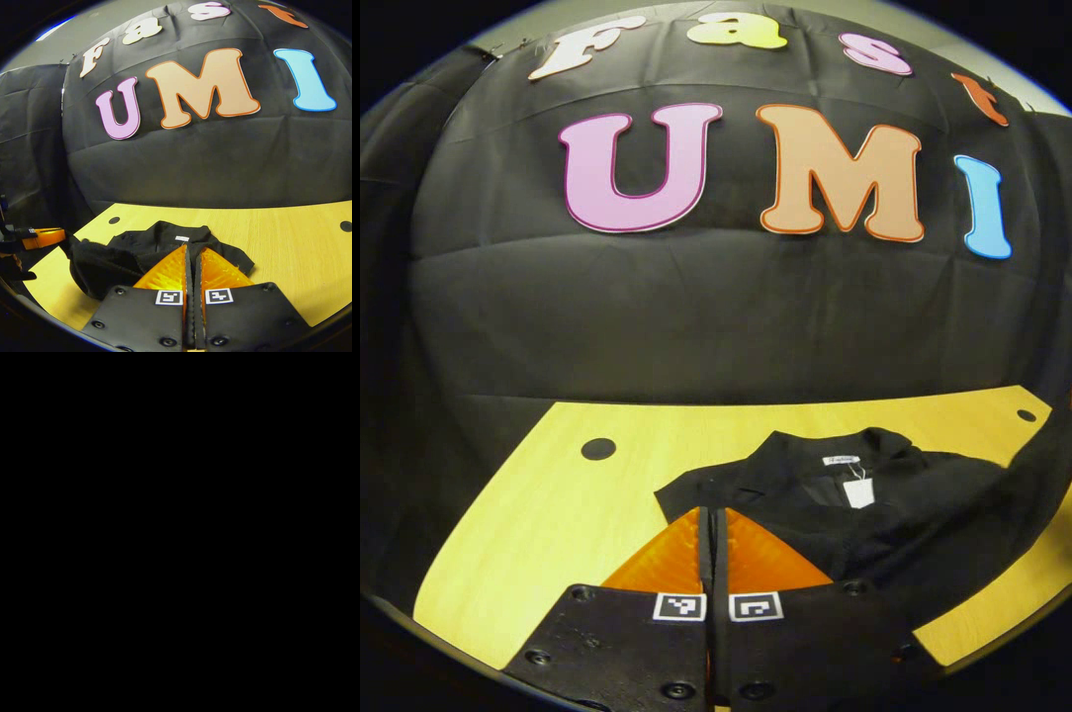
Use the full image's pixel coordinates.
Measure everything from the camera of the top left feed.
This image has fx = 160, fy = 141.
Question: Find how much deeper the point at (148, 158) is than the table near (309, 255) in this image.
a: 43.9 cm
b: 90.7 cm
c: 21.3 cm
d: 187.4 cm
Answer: a

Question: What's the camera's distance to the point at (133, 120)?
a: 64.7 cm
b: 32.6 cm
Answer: a

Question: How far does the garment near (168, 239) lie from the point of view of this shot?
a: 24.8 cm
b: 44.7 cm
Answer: b

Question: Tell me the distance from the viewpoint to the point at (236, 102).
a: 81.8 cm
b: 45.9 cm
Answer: b

